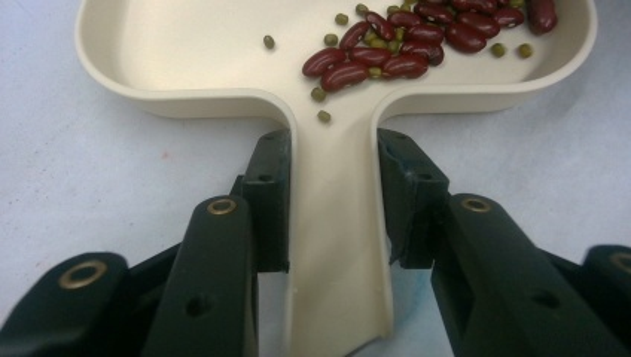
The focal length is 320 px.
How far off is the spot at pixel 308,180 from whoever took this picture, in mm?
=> Looks like 103 mm.
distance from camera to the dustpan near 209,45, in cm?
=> Roughly 12.3 cm.
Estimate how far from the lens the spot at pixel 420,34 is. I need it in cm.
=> It's about 11.3 cm away.
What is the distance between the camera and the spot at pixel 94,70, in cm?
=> 9.7 cm or so.
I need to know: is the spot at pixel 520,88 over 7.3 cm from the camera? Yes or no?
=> Yes.
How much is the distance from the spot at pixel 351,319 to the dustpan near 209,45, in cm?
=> I'd say 10.9 cm.
